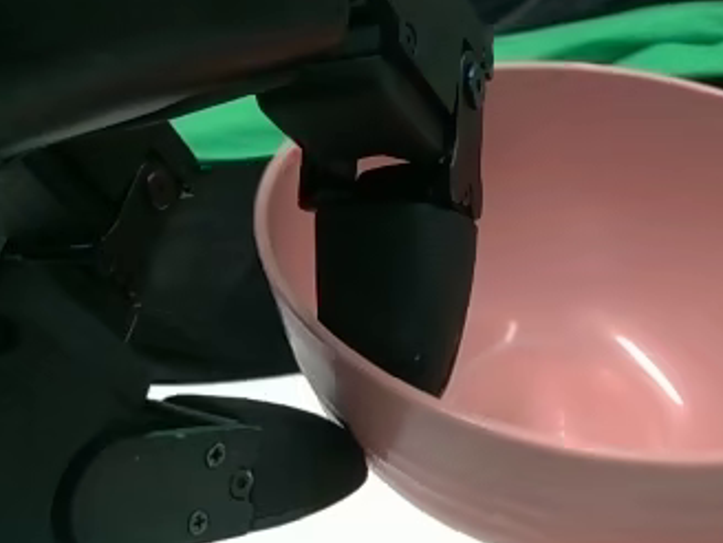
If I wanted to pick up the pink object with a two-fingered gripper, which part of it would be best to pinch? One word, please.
Rim

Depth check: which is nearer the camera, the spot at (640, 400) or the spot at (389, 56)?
spot at (389, 56)

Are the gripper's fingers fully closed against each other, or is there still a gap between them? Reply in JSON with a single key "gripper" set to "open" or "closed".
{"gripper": "open"}

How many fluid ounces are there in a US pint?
There are 16 US fluid ounces in a US pint.

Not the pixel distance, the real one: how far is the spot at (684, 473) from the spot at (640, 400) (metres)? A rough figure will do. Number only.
0.09

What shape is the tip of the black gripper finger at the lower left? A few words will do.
Rounded and tapered

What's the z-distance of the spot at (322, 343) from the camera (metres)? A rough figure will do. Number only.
0.14

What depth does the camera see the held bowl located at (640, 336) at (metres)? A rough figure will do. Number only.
0.22

